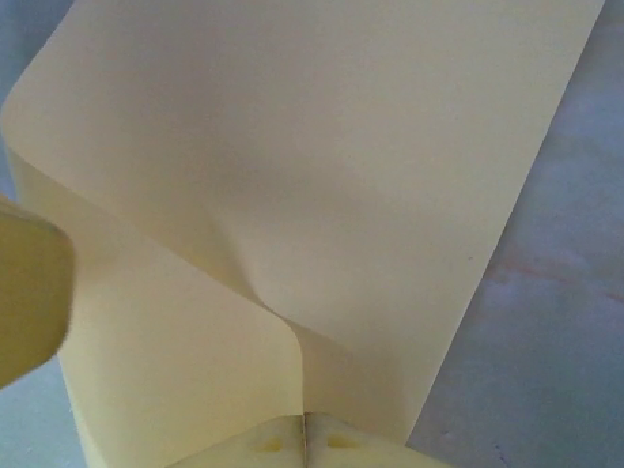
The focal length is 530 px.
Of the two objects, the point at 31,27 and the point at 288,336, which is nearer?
the point at 288,336

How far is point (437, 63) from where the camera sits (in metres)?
0.093

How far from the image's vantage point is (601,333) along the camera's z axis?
0.084 meters

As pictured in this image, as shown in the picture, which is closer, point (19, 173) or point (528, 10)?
point (528, 10)

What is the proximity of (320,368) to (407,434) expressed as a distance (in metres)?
0.019

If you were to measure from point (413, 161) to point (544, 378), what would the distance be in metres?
0.042

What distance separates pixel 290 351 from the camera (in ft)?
0.322

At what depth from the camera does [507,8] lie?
9.0 cm

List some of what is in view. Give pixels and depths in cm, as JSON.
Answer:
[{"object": "paper", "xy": [332, 112], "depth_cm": 9.8}]

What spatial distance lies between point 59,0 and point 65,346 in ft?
0.255

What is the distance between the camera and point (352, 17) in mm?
98

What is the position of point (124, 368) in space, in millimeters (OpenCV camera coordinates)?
(-39, 28, 108)

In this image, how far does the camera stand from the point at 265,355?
0.100 metres

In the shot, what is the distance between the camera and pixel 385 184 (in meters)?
0.095

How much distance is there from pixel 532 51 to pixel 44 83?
102 mm

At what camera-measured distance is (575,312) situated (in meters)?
0.085

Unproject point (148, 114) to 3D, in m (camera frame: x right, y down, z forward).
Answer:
(-0.034, -0.025, 0.109)
